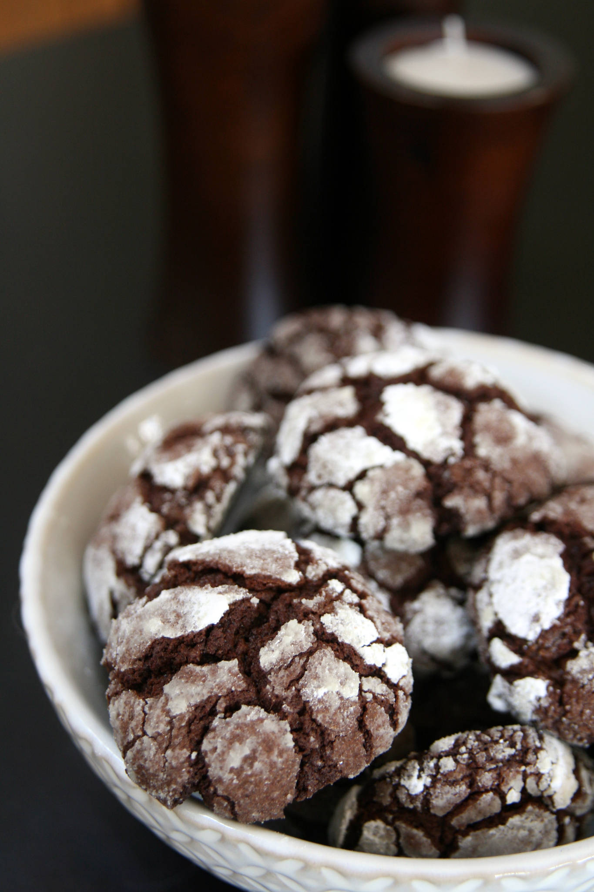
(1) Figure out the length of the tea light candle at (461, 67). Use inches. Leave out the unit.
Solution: 1.6
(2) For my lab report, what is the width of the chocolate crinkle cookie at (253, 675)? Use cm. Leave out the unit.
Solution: 5.0
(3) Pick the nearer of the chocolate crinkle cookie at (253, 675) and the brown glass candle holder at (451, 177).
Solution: chocolate crinkle cookie
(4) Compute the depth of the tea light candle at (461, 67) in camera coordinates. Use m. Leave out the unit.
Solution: 0.310
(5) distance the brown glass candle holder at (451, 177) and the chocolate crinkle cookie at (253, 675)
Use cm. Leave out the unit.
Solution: 14.9
